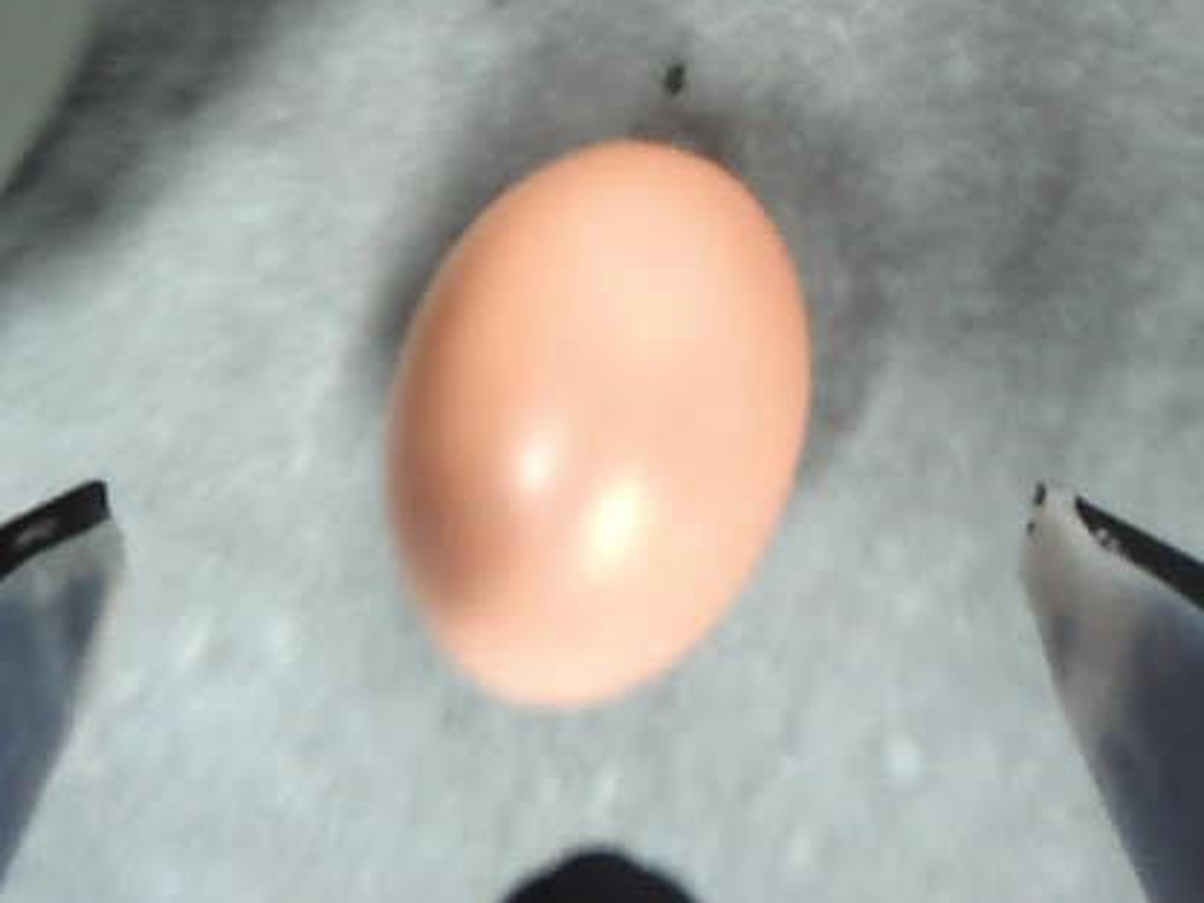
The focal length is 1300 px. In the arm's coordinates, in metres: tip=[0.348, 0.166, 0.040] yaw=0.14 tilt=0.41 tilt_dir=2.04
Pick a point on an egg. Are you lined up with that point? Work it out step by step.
Egg: at (603, 424)
Going straight down, the gripper lands at: (577, 516)
Gap right in the image ≈ 0.003 m
Gap up in the image ≈ 0.011 m
Image right, in the arm's axes = (cos(yaw), sin(yaw)) = (cos(0.14), sin(0.14)) = (0.990, 0.140)
Image up, in the arm's axes = (-sin(yaw), cos(yaw)) = (-0.140, 0.990)
Move = gap right × image right + gap up × image up = 0.003 × (0.990, 0.140) + 0.011 × (-0.140, 0.990) = (0.001, 0.011) m
New position = tip + move = (0.348, 0.166) + (0.001, 0.011) = (0.349, 0.177) m
Distance to move = √(0.001² + 0.011²) = 0.011 m
Lined up (within 0.02 m)? 0.011 < 0.02, so yes
